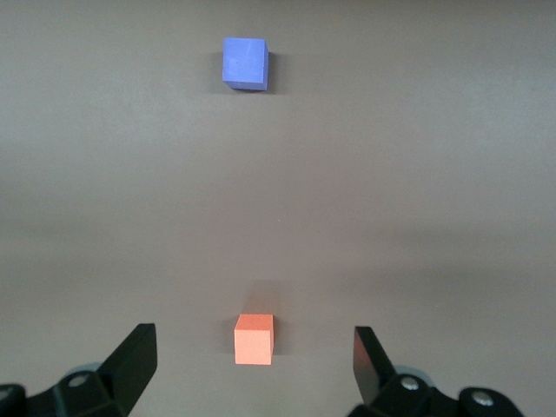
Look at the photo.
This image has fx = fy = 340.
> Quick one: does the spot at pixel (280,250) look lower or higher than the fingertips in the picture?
higher
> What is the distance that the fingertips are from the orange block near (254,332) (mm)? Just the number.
424
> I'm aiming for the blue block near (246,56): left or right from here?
left
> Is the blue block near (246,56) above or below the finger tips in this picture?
above
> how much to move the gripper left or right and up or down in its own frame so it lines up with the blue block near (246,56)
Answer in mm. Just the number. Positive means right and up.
[-35, 242]
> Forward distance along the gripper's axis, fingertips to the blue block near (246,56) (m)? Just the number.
0.346
